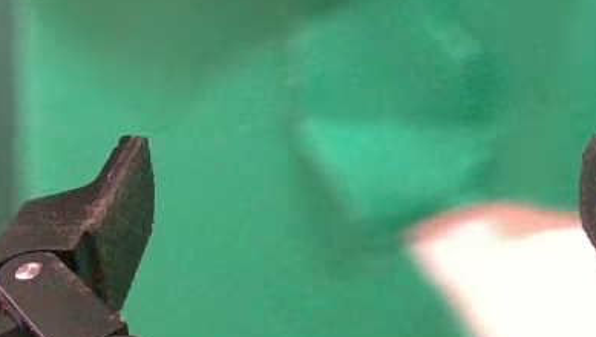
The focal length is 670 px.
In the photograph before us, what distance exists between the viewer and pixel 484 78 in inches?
8.04

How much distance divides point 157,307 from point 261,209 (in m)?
0.086

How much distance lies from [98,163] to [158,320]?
0.078 m

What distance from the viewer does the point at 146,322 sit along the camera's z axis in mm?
324

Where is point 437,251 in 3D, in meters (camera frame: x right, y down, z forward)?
(0.048, 0.028, 0.230)

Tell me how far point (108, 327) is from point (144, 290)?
23.1 cm

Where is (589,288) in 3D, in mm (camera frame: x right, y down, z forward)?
(90, 37, 204)

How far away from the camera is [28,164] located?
0.342 metres

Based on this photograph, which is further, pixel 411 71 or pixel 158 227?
pixel 158 227

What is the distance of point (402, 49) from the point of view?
0.708 feet

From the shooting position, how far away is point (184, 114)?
276 millimetres

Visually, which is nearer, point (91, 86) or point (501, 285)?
point (501, 285)

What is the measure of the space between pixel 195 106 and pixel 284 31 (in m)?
0.055

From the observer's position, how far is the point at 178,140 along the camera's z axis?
0.282 meters

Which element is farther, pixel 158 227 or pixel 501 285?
pixel 158 227

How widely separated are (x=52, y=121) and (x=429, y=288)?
19.7 centimetres

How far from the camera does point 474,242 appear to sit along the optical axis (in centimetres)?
22.1

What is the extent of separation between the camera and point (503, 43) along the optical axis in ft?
0.650

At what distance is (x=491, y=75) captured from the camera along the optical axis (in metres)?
0.203

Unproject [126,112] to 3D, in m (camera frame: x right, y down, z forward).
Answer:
(-0.075, -0.025, 0.294)

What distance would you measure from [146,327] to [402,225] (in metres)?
0.151
